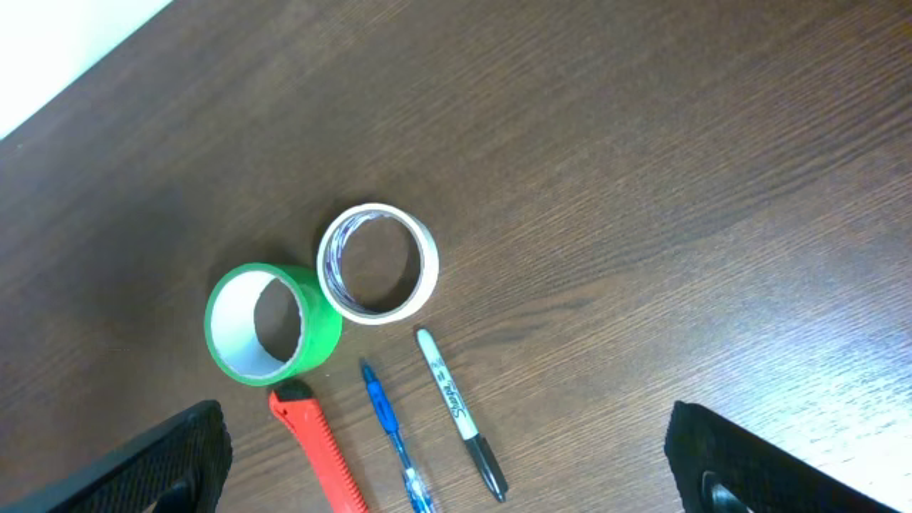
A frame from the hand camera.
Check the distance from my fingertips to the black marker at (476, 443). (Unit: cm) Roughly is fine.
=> Roughly 26cm.
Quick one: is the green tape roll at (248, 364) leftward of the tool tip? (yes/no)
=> Yes.
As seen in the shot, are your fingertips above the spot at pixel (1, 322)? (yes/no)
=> No.
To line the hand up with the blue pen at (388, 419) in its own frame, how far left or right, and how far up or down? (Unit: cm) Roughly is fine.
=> 5cm left, 19cm down.
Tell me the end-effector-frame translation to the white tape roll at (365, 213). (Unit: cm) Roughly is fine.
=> 7cm left, 5cm down, 26cm forward.
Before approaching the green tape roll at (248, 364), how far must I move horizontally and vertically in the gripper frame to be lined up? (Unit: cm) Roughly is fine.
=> 16cm left, 15cm down.
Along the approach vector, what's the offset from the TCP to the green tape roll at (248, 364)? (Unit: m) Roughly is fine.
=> Roughly 0.21m.
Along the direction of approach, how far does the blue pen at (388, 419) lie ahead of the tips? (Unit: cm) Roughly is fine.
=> Roughly 20cm.
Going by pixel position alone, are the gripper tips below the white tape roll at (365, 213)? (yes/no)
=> Yes.
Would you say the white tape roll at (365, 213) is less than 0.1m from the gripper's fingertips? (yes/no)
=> No.
